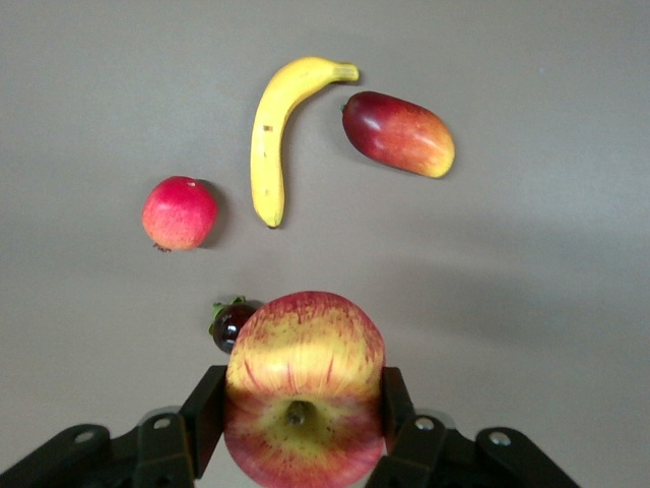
Q: What's the range from the camera to the spot at (468,240)? [metres] Tell me briefly.
A: Measured from the camera, the spot at (468,240) is 0.441 m away.
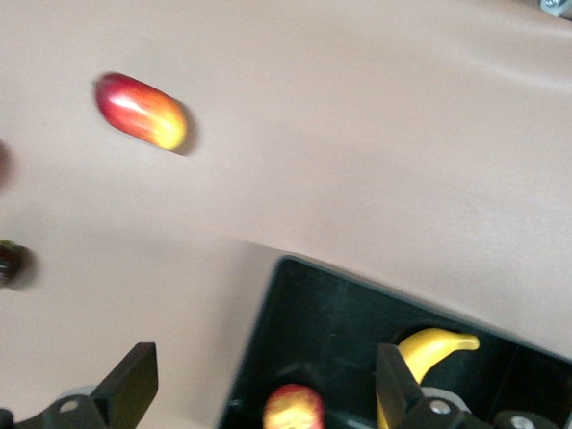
Q: What's the range from the camera to the spot at (71,372)? [metres] Tell me briefly.
A: Measured from the camera, the spot at (71,372) is 0.501 m away.
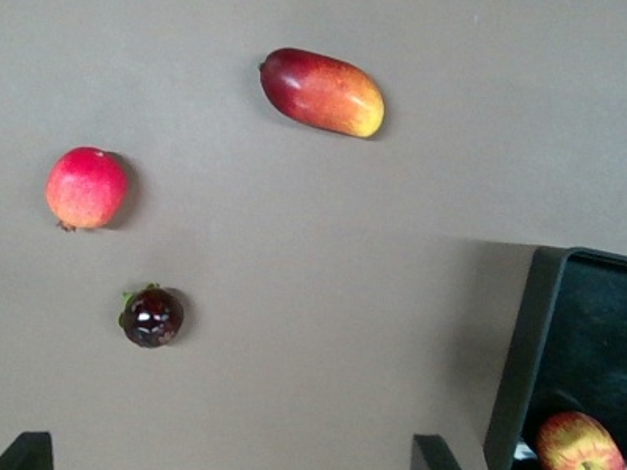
Q: What's the range from the camera to the spot at (334,289)? [metres] Tell me briefly.
A: Measured from the camera, the spot at (334,289) is 0.620 m away.
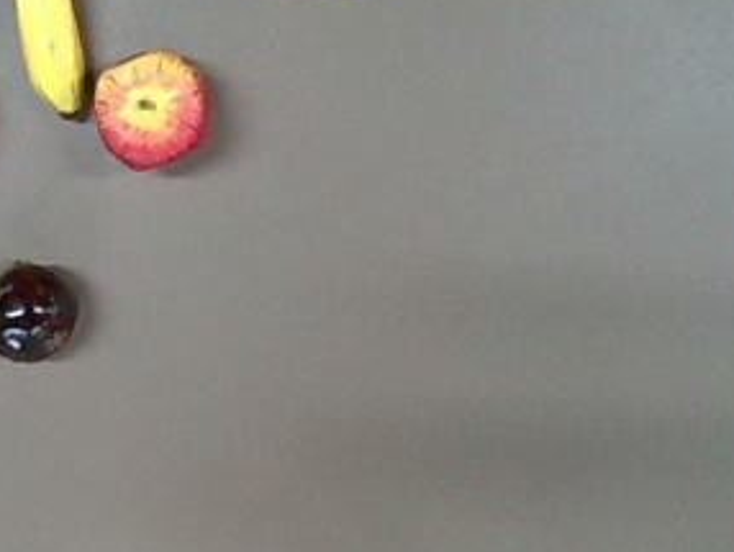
Q: What's the range from the camera to the spot at (496,268)? [metres] Tell me briefly.
A: Measured from the camera, the spot at (496,268) is 0.650 m away.
